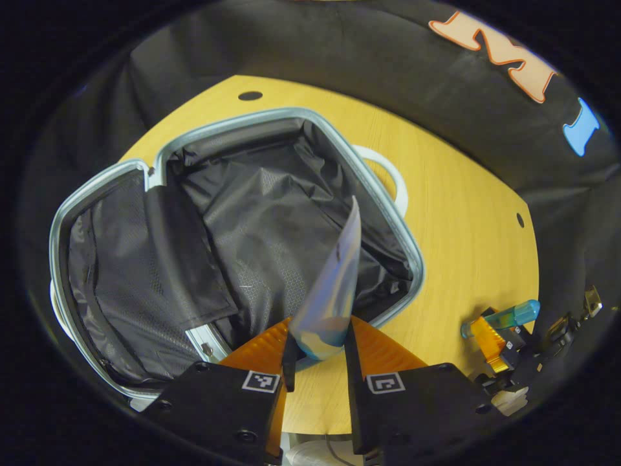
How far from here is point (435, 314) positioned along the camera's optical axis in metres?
0.246

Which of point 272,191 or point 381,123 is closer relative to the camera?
point 272,191

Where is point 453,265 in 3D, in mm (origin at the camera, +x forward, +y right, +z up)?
(285, 239, -61)

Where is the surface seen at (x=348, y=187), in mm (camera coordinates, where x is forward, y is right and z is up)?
(252, 48, 66)

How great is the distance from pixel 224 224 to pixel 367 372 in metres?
0.216

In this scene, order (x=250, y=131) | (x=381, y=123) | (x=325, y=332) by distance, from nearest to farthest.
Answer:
(x=325, y=332) → (x=250, y=131) → (x=381, y=123)

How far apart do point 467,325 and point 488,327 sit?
62 millimetres

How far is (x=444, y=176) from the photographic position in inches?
14.46

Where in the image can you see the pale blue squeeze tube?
[333,285]

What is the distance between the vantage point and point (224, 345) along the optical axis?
12.9 centimetres

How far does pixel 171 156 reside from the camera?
190 millimetres

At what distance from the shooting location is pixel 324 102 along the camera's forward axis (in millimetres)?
389

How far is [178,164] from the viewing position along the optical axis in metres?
0.205

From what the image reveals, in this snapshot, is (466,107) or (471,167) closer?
(466,107)

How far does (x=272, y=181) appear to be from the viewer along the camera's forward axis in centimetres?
25.7

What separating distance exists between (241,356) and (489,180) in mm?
692

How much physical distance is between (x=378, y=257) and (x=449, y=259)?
6.26 inches

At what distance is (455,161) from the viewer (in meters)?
0.404
